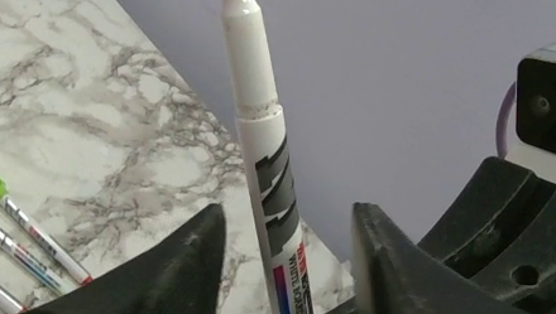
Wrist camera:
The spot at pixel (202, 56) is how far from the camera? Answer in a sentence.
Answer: From the lens, the spot at pixel (202, 56) is about 78.1 cm away.
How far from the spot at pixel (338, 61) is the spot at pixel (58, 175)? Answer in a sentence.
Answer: In the real scene, the spot at pixel (58, 175) and the spot at pixel (338, 61) are separated by 38.0 cm, point to point.
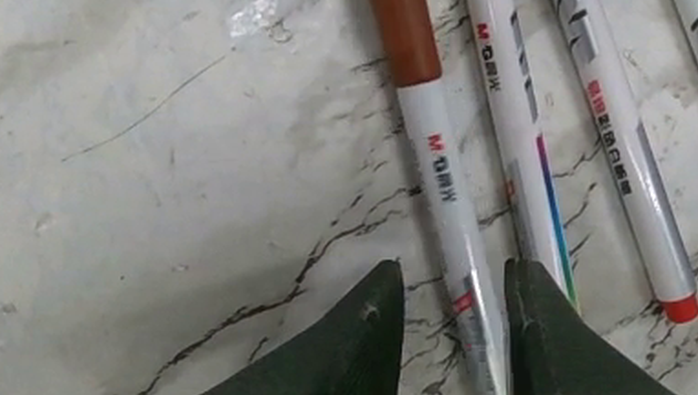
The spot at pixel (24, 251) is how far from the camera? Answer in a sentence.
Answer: From the lens, the spot at pixel (24, 251) is about 16.0 cm away.
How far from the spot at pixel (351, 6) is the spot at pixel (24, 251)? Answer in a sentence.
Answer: In the real scene, the spot at pixel (24, 251) and the spot at pixel (351, 6) are separated by 7.9 cm, point to point.
